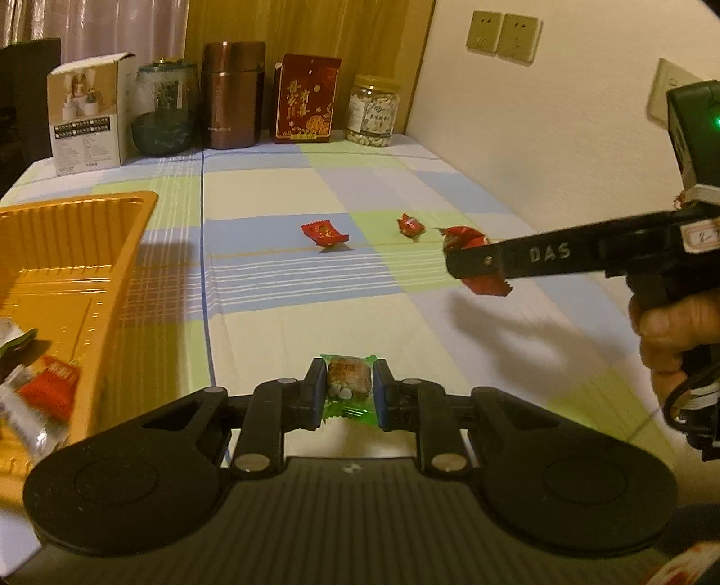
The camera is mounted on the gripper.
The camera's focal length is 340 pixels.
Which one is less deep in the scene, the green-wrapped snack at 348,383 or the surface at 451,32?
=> The green-wrapped snack at 348,383
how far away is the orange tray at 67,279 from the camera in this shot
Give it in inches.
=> 9.4 in
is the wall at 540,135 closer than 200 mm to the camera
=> No
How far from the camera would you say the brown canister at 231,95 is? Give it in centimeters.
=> 47.0 cm
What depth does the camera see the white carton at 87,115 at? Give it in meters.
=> 0.351 m
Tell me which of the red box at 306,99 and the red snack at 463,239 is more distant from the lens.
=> The red box
